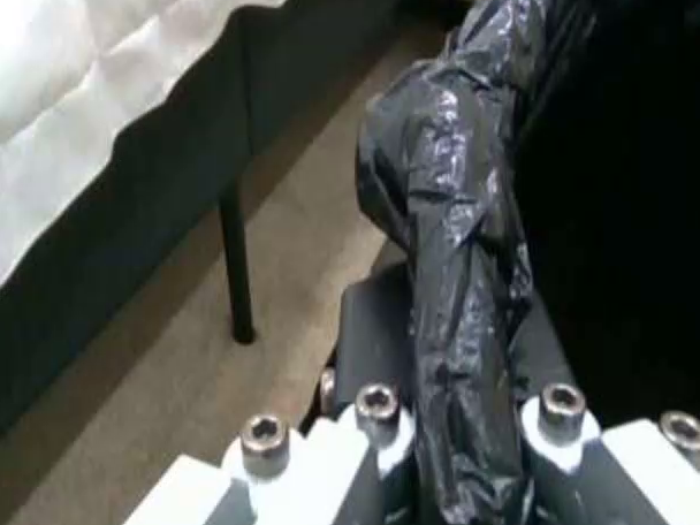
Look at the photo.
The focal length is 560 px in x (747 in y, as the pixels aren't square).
Question: Is the point at [62, 18] at less than 20 inches from the camera? Answer yes or no.
Answer: Yes.

Question: The black bag @ [464, 298] is how far from the point at [436, 38]? Reply in plain English.
Answer: The actual distance between the point at [436, 38] and the black bag @ [464, 298] is close to 53.1 inches.

Question: What's the distance to the black bag @ [464, 298] from the camera position? Reply in plain English.
Answer: The estimated depth of the black bag @ [464, 298] from the camera is 3.7 inches.

Question: Tell me how far into the scene the point at [313, 347] sits, measured from the camera. Reply in plain English.
Answer: In this image, the depth of the point at [313, 347] is roughly 27.5 inches.

Question: How far from the camera would you say the point at [654, 104] is? Reply in plain English.
Answer: The range from the camera to the point at [654, 104] is 6.8 inches.

Question: Which object has the greater depth, the point at [332, 161] or the point at [436, 38]? Reply in plain English.
Answer: Checking the point at [332, 161] against the point at [436, 38], the farther from the camera turns out to be the point at [436, 38].

Question: Along the viewing direction, how far away is the point at [143, 162]? Reply in plain English.
Answer: The range from the camera to the point at [143, 162] is 16.8 inches.

